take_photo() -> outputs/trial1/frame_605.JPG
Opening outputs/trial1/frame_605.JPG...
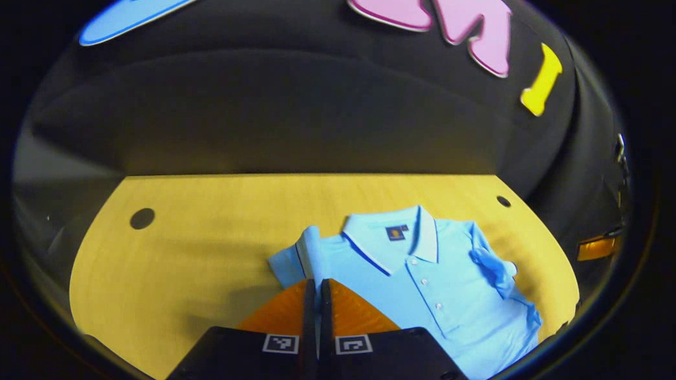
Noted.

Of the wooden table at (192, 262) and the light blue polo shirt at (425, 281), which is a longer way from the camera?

The more distant is the light blue polo shirt.

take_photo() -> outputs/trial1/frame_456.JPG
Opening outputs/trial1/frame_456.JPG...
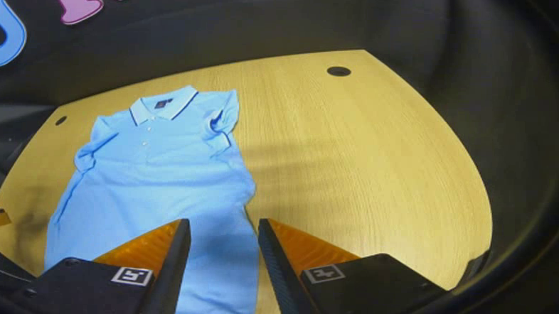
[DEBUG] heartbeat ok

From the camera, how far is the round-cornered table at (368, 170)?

I'd say 32.1 cm.

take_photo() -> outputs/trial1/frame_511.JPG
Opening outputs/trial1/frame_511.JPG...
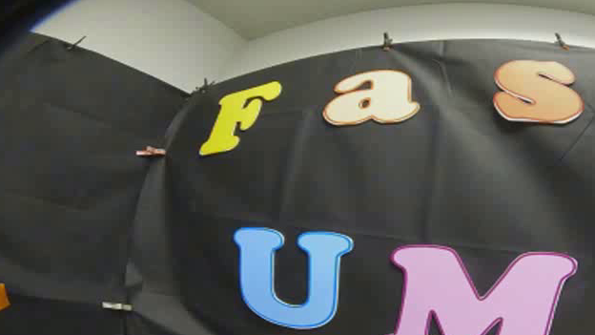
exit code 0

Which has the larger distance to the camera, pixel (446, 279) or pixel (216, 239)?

Pixel (216, 239) is further.

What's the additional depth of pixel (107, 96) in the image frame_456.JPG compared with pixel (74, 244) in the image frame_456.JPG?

That's about 28.3 cm.

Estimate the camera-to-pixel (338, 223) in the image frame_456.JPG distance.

I'd estimate 27.1 cm.

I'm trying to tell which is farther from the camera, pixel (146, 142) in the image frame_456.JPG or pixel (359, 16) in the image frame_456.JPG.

Looks like pixel (359, 16) in the image frame_456.JPG.

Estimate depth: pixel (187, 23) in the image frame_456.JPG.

Around 37.9 cm.

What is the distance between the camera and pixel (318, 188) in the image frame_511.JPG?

Close to 63.1 cm.

